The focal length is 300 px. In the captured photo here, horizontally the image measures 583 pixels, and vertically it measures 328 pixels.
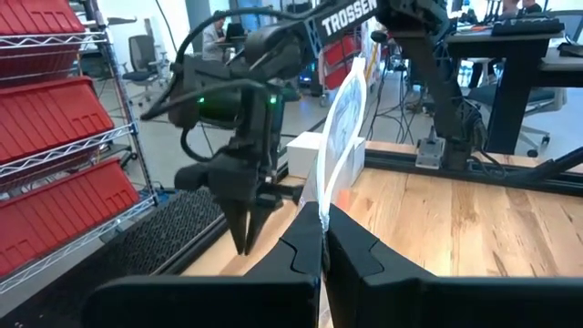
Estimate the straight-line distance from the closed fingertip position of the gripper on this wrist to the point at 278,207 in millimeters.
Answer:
264

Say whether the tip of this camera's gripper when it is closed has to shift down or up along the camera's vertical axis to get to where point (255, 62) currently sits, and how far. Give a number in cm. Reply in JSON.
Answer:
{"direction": "up", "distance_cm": 14.1}

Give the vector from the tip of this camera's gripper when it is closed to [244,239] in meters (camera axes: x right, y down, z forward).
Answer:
(-0.072, 0.072, 0.261)

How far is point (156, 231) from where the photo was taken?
0.786 m

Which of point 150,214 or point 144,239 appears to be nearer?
point 144,239

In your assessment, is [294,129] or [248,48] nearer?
[248,48]

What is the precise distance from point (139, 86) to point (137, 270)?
5.352 metres

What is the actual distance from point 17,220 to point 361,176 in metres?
1.099

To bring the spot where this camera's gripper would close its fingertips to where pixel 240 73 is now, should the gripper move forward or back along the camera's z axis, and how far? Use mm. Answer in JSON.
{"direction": "forward", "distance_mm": 215}

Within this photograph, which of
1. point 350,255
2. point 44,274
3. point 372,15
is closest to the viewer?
point 350,255

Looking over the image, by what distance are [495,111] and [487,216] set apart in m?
0.536

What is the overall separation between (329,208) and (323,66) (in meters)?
4.031

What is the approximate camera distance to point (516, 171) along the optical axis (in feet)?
2.027

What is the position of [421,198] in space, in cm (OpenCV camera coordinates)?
(25.6, 6.3, 59.1)

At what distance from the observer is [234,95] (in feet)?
1.063

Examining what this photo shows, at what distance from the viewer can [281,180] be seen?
0.693m

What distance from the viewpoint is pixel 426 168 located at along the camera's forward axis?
2.201 ft

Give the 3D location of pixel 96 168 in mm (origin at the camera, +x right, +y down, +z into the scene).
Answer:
(-795, 5, 1177)

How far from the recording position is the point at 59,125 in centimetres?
97.4

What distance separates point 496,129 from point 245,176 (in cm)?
91.4

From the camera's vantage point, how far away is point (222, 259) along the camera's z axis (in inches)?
18.34

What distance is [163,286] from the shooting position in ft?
0.113

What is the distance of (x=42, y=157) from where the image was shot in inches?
35.87

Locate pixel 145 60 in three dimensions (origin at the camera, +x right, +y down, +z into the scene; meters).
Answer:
(-2.593, -1.855, 5.113)

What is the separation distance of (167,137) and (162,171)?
1040 mm

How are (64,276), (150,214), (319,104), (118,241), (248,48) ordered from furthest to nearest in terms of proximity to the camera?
(319,104)
(150,214)
(118,241)
(64,276)
(248,48)

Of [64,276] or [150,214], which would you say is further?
[150,214]
